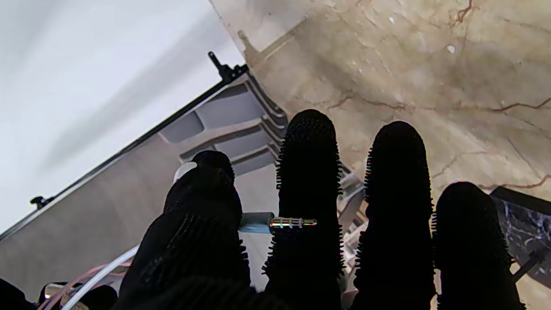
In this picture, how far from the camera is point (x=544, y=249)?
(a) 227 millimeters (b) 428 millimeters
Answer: a
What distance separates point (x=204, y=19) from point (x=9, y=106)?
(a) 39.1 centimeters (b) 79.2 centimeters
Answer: b
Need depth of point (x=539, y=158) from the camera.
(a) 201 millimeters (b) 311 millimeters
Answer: a
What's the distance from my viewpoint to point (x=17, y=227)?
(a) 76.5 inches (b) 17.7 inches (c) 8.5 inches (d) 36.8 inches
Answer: d
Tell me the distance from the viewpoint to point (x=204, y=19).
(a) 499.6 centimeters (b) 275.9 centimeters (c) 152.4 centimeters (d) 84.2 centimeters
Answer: c
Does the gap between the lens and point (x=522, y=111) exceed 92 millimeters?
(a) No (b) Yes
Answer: b
